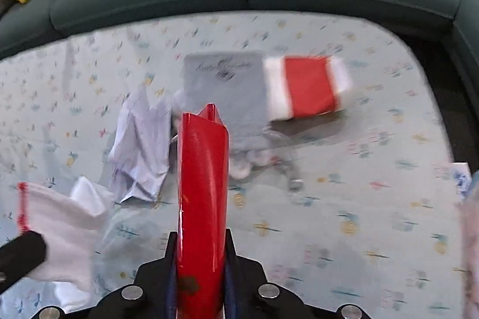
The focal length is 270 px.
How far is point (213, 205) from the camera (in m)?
0.10
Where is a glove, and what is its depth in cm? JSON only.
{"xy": [63, 221], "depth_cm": 14.7}
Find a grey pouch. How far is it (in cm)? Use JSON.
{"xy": [225, 85], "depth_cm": 22.6}
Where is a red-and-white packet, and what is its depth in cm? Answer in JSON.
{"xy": [304, 85], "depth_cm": 22.8}
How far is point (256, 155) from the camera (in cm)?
22.9
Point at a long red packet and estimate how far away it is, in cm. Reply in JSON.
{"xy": [203, 177], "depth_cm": 9.7}
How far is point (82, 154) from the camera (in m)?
0.29
